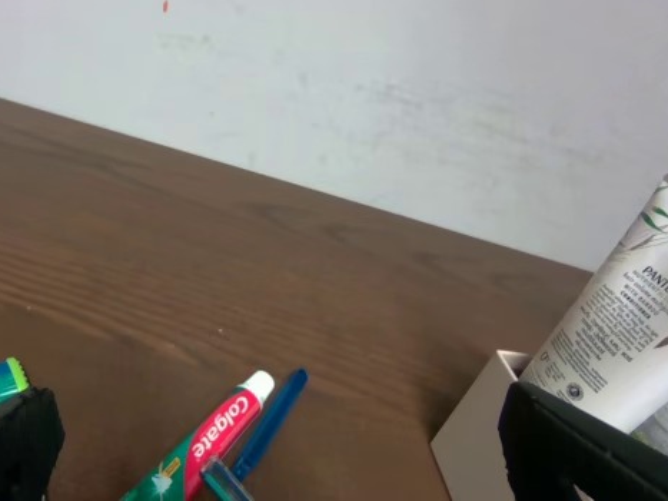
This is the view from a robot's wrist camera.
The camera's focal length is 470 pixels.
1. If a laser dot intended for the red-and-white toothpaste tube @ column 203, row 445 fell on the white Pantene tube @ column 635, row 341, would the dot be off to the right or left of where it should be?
right
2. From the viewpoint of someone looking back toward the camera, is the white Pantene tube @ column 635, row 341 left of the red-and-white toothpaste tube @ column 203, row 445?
yes
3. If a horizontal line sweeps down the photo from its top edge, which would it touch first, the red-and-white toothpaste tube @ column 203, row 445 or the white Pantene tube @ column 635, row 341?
the white Pantene tube
